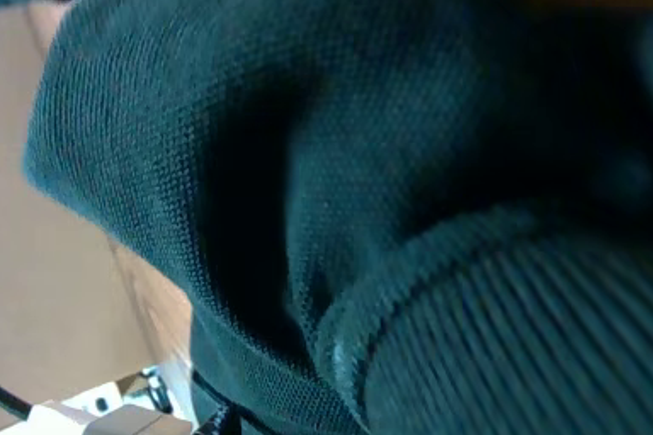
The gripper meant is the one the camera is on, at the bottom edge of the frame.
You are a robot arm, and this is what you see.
Gripper needs to face the garment at 514,221. What's the shift across and up/down in millimeters?
Right: 22 millimetres, up: 42 millimetres

